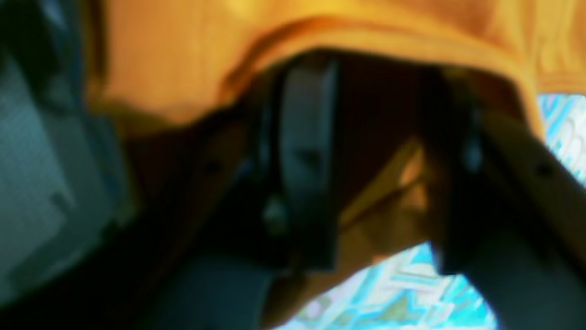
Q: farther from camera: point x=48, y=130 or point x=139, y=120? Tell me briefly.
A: Point x=48, y=130, it's more distant.
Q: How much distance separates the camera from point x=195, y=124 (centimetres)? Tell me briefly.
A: Maybe 9.8cm.
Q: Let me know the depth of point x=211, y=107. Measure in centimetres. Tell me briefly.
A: About 9.6cm from the camera.
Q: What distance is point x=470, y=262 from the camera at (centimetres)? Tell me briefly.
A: 9.5cm.
